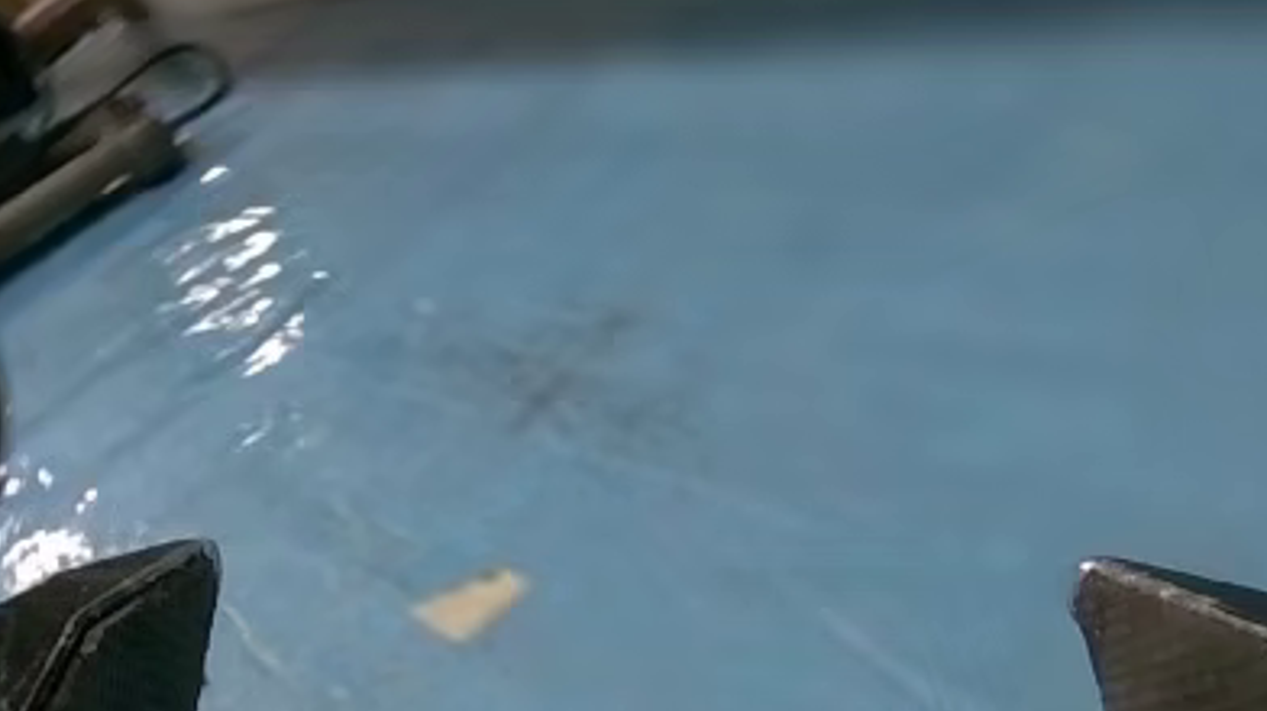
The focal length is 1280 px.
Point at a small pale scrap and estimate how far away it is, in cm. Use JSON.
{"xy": [473, 602], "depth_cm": 34.4}
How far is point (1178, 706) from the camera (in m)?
0.09
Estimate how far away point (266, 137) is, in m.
0.81
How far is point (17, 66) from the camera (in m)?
0.96
